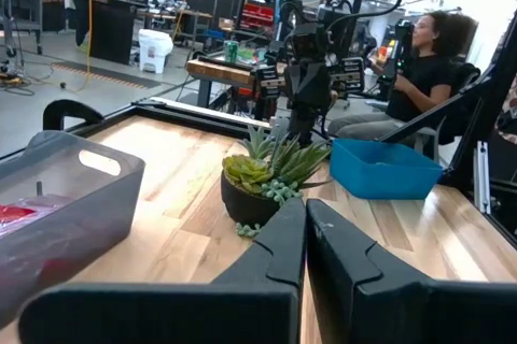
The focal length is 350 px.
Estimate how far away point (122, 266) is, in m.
0.339
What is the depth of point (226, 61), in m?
2.000
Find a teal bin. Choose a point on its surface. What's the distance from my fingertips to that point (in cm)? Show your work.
Where the fingertips would meet: pixel (308, 216), depth ≈ 11.0 cm
Teal bin: pixel (382, 170), depth ≈ 59.0 cm
Ahead = object depth - fingertip depth = 59.0 - 11.0 = 48.0 cm
Right of the fingertips ≈ 17.1 cm
Down from the fingertips ≈ 0.6 cm
Total distance = sqrt(ahead^2 + right^2 + down^2) = sqrt(48.0^2 + 17.1^2 + 0.6^2) = 51.0 cm
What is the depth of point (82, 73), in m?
4.447
